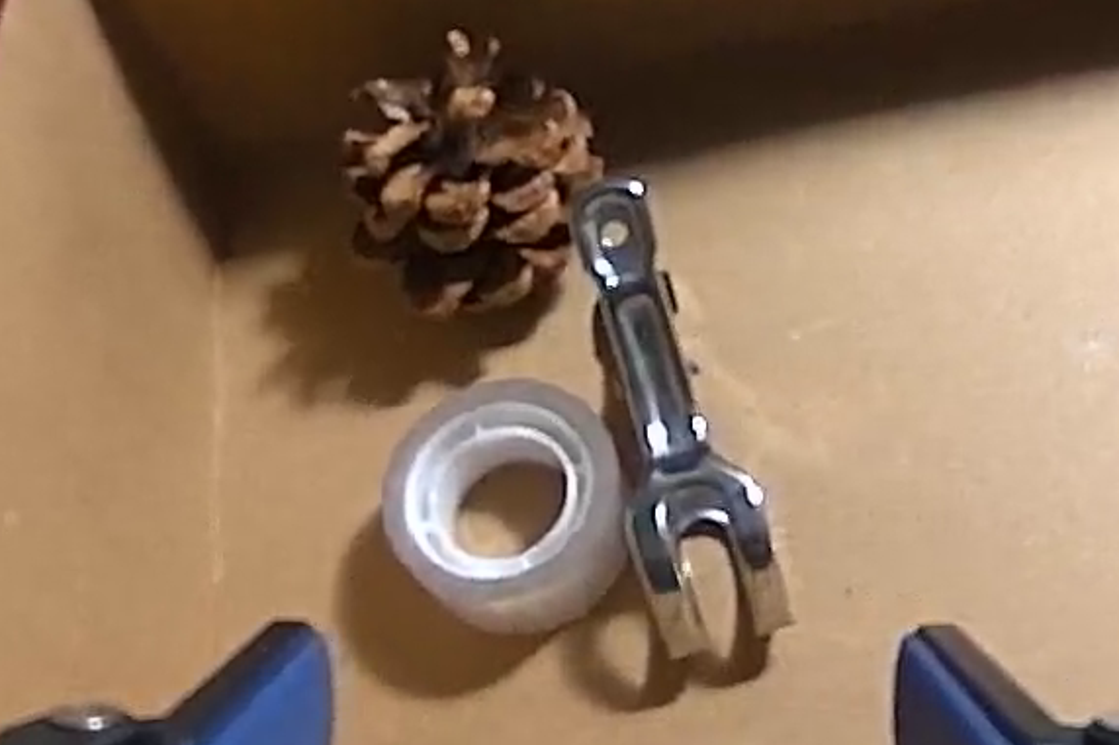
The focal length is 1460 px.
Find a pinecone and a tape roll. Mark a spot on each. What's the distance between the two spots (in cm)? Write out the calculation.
Pinecone: at (460, 186), depth ≈ 26.1 cm
Tape roll: at (503, 423), depth ≈ 25.6 cm
Gap in the image plane ≈ 4.3 cm
Depth gap = 26.1 − 25.6 = 0.5 cm
Total distance = √(gap in the image plane² + depth gap²) = √(4.3² + 0.5²) = 4.3 cm
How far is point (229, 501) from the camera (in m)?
0.27
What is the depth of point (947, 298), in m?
0.27
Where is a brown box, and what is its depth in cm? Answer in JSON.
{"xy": [1112, 18], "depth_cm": 29.6}
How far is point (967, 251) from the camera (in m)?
0.27
